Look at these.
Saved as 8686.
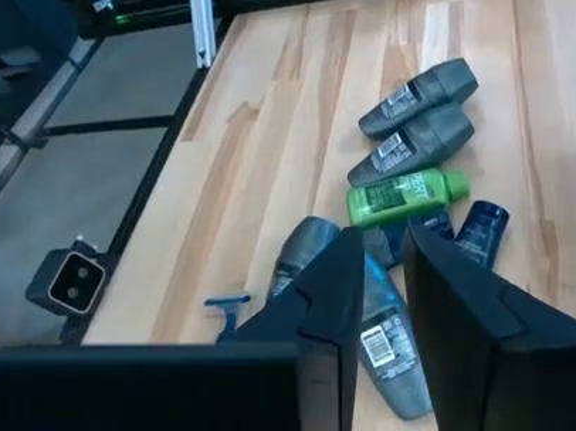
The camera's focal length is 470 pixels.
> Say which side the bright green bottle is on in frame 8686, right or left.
Right.
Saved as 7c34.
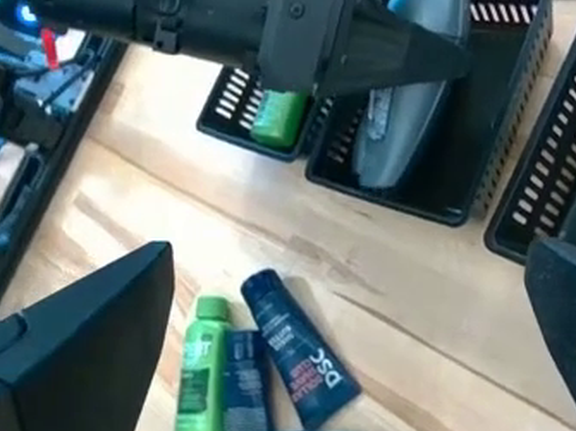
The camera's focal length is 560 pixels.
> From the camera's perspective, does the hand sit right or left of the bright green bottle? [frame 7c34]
Right.
